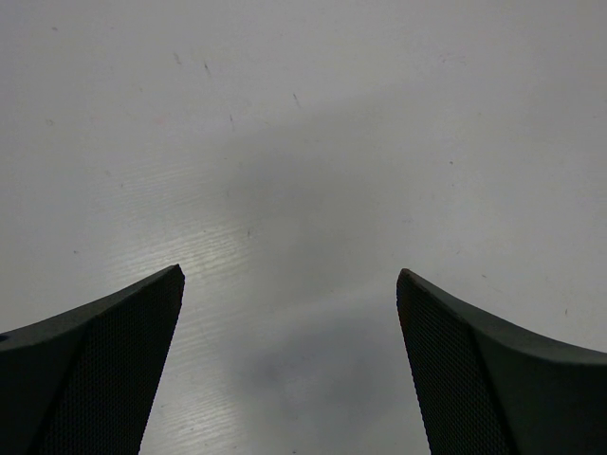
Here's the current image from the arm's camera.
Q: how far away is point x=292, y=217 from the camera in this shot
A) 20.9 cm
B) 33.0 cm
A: B)
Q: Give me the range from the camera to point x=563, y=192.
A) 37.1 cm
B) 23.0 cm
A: A)
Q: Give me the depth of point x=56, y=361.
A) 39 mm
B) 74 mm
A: B)
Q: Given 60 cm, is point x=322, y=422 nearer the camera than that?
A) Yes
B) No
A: A)
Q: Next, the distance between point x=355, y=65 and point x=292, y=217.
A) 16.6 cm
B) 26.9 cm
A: A)
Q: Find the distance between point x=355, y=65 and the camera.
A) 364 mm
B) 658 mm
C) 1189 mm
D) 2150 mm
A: A)
